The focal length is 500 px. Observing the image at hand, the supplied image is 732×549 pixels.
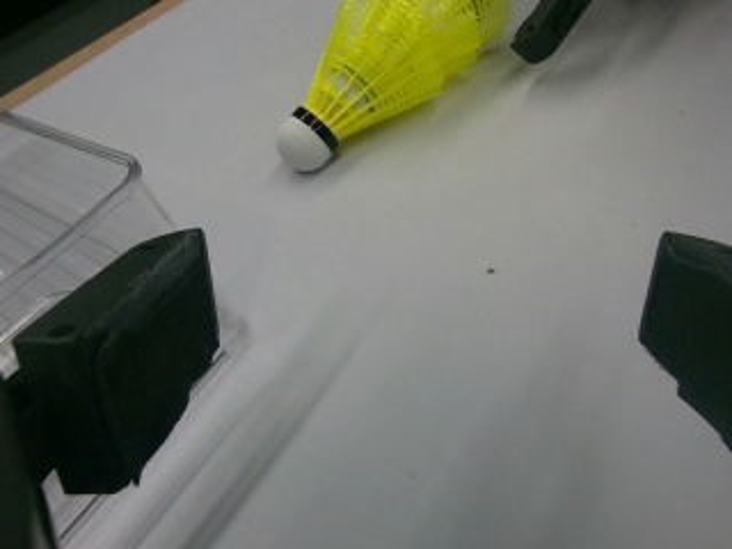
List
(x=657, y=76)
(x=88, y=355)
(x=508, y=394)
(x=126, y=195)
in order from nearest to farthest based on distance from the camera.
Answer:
1. (x=88, y=355)
2. (x=126, y=195)
3. (x=508, y=394)
4. (x=657, y=76)

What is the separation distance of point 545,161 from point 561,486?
0.138m

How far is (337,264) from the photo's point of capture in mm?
206

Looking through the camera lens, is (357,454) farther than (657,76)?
No

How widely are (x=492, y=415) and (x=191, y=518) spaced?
97 mm

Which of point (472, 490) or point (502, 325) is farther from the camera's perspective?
point (502, 325)

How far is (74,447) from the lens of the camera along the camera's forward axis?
0.069 meters

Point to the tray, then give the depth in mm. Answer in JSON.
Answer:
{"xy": [12, 229], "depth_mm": 275}

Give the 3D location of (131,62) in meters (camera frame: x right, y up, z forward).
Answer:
(-0.181, 0.164, 0.393)

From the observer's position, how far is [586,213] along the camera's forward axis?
0.191m

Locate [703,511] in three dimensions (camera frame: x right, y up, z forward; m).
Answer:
(0.085, -0.060, 0.120)

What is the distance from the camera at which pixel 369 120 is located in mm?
242

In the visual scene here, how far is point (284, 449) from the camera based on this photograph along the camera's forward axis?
6.29 inches

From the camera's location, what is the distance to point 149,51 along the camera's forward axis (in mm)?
401

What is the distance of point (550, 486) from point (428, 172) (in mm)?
144

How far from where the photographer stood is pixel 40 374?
0.066 m

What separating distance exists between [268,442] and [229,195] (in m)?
0.136

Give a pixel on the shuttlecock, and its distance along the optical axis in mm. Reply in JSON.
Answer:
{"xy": [390, 69], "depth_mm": 235}

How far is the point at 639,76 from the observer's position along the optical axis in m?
0.237
